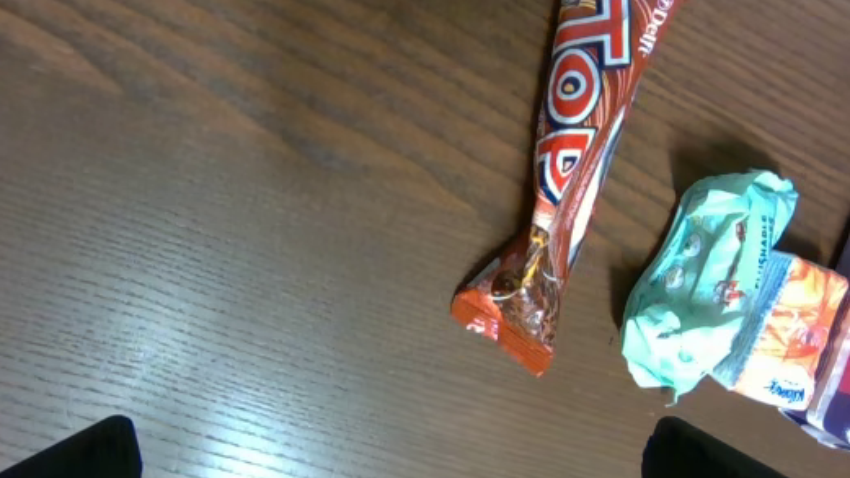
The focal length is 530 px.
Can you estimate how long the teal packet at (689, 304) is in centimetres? 11.1cm.
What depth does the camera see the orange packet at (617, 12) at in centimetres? 21.5cm.
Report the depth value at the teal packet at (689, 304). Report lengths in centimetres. 24.2cm.
